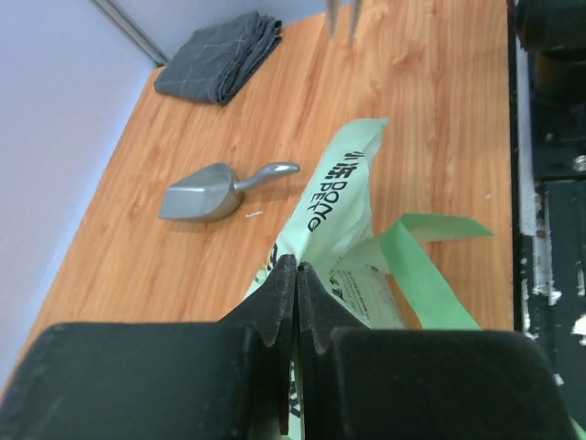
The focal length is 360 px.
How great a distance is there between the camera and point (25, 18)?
621mm

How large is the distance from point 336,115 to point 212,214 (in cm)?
21.1

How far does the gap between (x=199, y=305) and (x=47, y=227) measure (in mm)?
399

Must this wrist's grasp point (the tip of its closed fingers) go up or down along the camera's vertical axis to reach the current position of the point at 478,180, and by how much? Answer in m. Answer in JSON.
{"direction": "up", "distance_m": 0.061}

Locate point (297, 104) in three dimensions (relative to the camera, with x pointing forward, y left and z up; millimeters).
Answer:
(526, 2, 174)

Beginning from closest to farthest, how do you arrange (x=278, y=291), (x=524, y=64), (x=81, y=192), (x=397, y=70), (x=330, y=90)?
(x=278, y=291)
(x=524, y=64)
(x=397, y=70)
(x=330, y=90)
(x=81, y=192)

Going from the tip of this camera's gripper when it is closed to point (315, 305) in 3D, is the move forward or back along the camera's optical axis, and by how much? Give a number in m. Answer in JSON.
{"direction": "back", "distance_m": 0.055}

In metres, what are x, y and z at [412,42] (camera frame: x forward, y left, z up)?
(0.471, -0.151, 0.240)

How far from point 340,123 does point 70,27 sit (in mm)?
595

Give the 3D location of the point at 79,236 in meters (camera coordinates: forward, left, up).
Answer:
(0.654, 0.405, -0.025)

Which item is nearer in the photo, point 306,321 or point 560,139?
point 306,321

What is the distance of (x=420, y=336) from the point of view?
34 mm

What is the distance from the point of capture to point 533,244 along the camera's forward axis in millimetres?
306

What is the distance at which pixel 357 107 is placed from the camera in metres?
0.468

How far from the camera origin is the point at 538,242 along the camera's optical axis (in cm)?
30.4

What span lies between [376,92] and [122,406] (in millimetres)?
485

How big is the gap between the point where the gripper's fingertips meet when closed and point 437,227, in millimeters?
230

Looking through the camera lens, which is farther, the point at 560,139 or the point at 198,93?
the point at 198,93

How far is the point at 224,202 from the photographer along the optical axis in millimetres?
458

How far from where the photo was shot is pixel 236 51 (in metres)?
0.623

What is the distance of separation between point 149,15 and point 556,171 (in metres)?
0.801

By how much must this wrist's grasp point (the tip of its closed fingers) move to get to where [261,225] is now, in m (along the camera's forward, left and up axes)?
(0.309, 0.047, 0.016)

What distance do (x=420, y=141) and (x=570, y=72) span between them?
0.467 feet

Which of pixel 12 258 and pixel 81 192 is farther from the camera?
pixel 81 192

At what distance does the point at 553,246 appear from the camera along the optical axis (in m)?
0.298

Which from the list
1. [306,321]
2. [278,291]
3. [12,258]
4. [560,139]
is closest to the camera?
[306,321]

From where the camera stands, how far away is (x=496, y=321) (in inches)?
11.53
